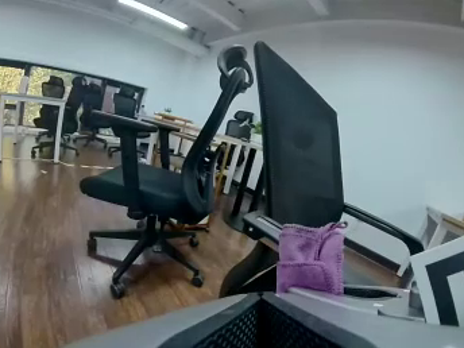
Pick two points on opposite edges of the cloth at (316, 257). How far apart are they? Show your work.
Real size ≈ 6.0 cm
Endpoints: (280, 256), (342, 259)
Size in the image = √((342 - 280)² + (259 - 256)²) = 62 px
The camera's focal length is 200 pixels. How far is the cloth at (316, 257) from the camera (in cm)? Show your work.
Depth = focal length · real size / size in the image = 200 · 6.0 / 62 = 19.4 cm
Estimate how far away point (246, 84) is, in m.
0.84
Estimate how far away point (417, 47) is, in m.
1.52
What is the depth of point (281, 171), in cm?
36.5
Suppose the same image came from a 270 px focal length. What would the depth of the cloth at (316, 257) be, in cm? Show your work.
Depth = focal length · real size / size in the image = 270 · 6.0 / 62 = 26.1 cm
